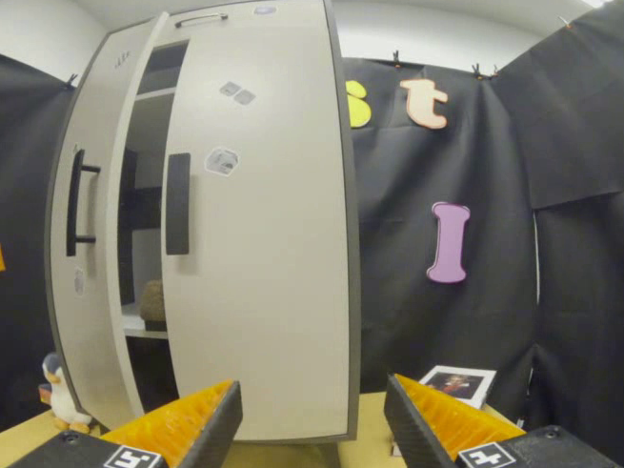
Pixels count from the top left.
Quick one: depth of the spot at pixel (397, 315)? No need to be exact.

Looks like 0.92 meters.

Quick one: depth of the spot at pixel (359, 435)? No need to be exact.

Looks like 0.51 meters.

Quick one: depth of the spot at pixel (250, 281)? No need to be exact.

Looks like 0.38 meters.

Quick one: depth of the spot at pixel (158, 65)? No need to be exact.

Looks like 0.54 meters.

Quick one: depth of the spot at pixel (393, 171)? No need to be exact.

Looks like 0.96 meters.

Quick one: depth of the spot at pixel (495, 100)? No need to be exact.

Looks like 0.97 meters.

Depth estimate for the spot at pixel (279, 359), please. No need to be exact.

About 0.37 meters.

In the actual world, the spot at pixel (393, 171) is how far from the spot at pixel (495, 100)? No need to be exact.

I'd say 0.62 meters.

